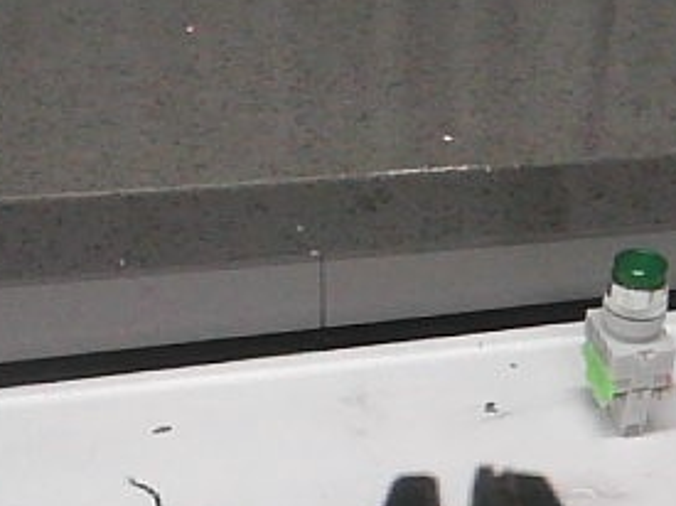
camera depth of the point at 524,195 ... 55.6 centimetres
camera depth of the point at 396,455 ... 51.7 centimetres
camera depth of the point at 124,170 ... 53.9 centimetres
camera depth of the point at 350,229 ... 55.0 centimetres
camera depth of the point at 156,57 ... 65.2 centimetres
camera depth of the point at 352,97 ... 61.0 centimetres
